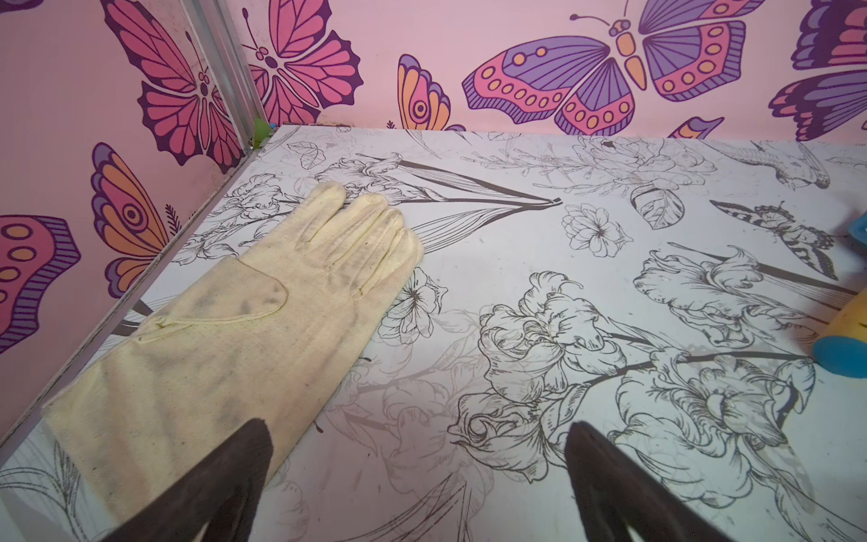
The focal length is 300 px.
the cream glove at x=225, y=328 lateral offset from the fingertips = 13 cm left
fingertips to the cream glove along approach axis = 10 cm
